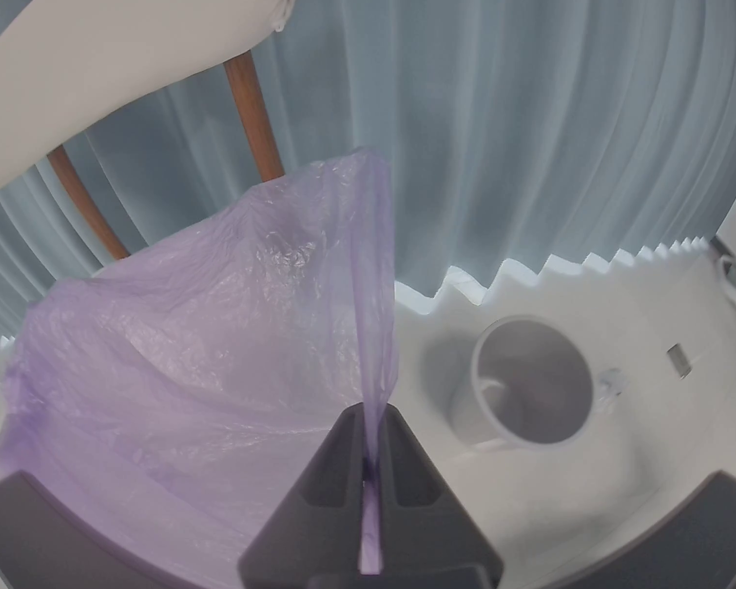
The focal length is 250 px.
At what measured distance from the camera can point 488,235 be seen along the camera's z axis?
69.3cm

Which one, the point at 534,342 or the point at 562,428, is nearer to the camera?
the point at 562,428

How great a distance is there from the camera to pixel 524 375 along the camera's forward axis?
0.53 m

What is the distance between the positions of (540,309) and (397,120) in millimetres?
705

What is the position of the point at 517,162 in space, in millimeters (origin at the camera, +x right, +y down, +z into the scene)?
(364, -313, 501)

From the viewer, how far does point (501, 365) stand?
0.56 metres

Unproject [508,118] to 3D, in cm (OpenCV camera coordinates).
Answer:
(32.2, -39.2, 44.2)

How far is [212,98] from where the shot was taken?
25.7cm

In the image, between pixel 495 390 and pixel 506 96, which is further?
pixel 495 390

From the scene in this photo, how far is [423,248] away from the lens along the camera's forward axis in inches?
26.27

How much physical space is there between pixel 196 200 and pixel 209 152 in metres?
0.12

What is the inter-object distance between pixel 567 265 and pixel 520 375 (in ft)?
1.90

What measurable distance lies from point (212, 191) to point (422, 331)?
0.61 m

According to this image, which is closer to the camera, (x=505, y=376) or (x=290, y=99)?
(x=290, y=99)

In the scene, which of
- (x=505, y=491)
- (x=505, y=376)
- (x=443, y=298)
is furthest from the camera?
(x=443, y=298)

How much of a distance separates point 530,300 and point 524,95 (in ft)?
2.00

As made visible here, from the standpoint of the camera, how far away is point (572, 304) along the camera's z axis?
71.4 cm

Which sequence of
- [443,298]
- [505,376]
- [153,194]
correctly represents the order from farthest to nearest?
[443,298]
[505,376]
[153,194]

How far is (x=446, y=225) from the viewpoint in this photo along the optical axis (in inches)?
23.18

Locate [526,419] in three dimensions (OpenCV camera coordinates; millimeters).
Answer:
(360, 290, 487)

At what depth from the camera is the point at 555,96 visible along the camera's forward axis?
34.8cm

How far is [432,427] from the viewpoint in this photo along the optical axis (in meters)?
0.53

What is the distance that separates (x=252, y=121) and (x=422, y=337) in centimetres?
61.9
